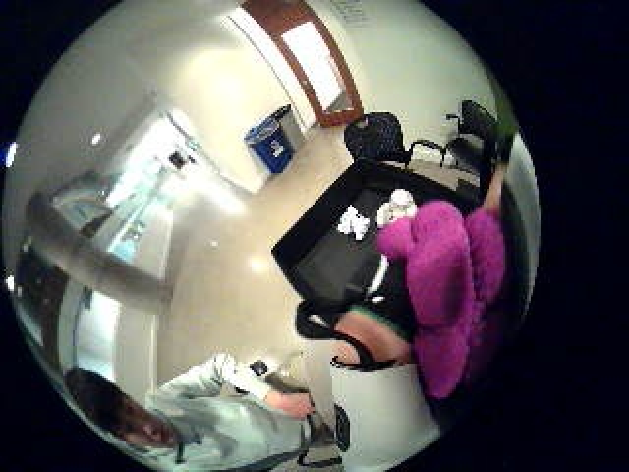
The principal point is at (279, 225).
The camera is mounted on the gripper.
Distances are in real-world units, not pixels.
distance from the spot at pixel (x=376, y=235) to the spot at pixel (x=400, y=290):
15.5 cm
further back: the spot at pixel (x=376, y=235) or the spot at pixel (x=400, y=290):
the spot at pixel (x=376, y=235)
